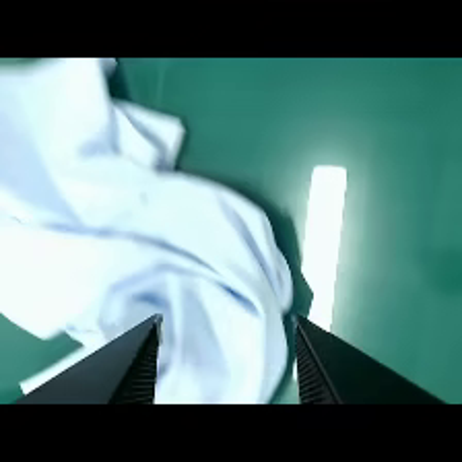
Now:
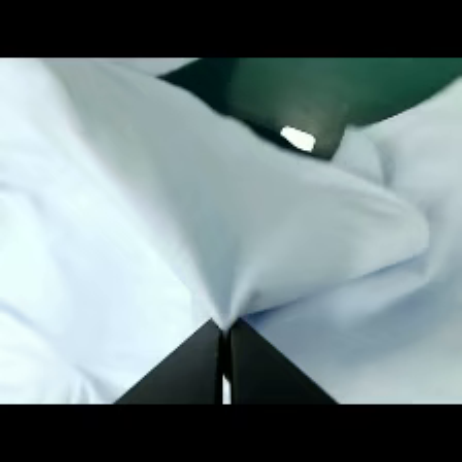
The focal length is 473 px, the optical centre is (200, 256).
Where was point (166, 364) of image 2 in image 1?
on the gripper
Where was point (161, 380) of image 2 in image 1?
on the gripper
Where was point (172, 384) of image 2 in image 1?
on the gripper
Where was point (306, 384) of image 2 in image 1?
on the gripper
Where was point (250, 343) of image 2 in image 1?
on the gripper
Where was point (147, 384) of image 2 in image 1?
on the gripper
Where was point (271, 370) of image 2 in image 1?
on the gripper
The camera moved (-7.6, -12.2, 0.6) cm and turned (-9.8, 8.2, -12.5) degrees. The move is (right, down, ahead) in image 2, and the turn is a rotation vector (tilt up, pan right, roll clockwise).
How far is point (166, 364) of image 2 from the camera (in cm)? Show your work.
Match in image 1: it moves with the camera, so can't triangulate
Depth ≈ 12.4 cm
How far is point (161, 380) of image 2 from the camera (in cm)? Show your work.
Match in image 1: it moves with the camera, so can't triangulate
Depth ≈ 11.3 cm
